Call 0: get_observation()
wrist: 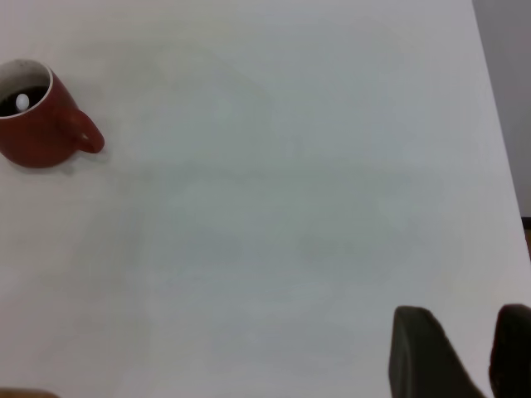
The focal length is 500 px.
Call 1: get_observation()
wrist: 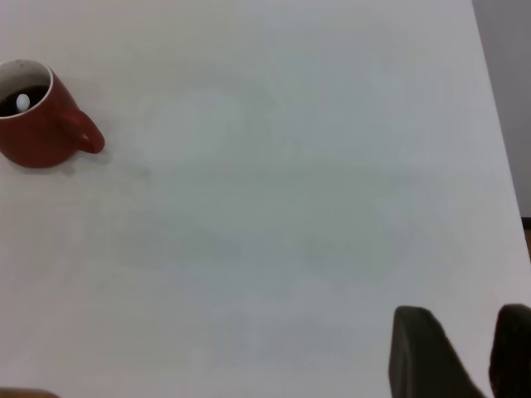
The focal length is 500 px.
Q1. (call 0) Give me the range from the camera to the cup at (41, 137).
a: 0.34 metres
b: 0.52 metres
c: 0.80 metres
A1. b: 0.52 metres

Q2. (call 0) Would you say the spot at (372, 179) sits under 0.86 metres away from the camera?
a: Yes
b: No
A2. a: Yes

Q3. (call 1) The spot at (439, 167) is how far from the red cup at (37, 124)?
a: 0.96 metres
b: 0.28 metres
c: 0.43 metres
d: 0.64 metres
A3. c: 0.43 metres

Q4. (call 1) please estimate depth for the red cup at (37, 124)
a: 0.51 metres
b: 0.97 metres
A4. a: 0.51 metres

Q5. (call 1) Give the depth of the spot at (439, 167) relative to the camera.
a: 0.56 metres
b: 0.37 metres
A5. a: 0.56 metres

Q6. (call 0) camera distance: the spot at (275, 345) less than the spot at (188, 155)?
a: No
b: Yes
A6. b: Yes

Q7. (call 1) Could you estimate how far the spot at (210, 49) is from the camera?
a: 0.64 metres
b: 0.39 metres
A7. a: 0.64 metres

